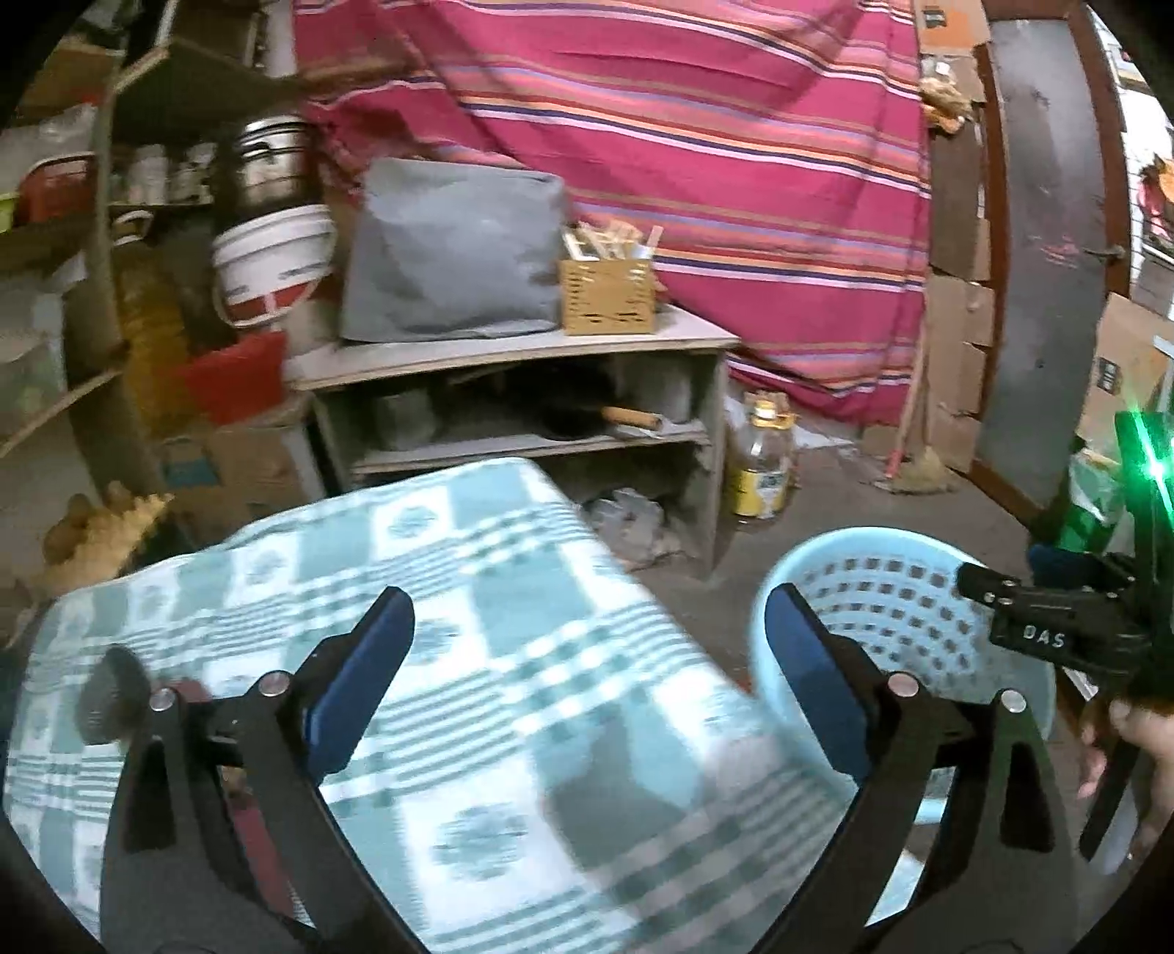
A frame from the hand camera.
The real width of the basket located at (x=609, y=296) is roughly 153 mm.
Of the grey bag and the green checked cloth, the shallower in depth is the green checked cloth.
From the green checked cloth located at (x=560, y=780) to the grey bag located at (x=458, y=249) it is 760 mm.
